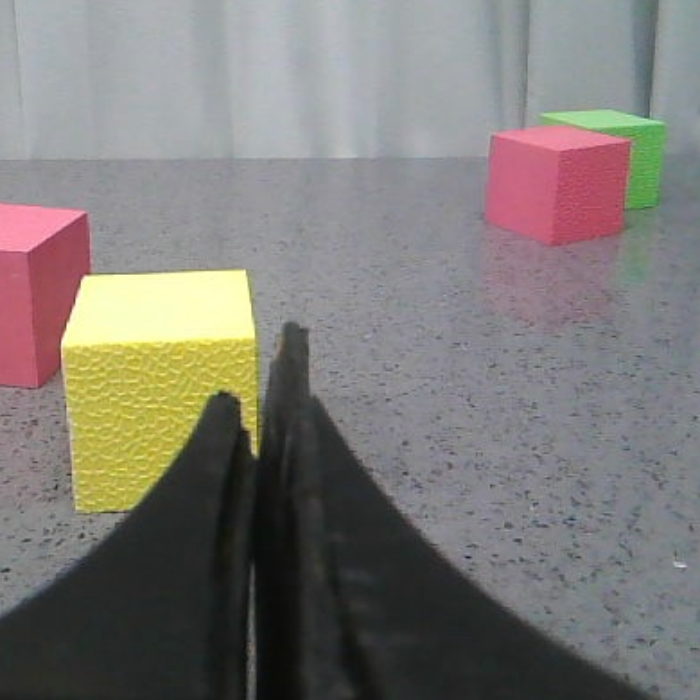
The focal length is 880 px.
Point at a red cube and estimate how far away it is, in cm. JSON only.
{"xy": [555, 182], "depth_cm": 52.8}
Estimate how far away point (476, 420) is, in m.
0.340
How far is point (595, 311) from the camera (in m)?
0.442
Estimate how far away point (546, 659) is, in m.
0.060
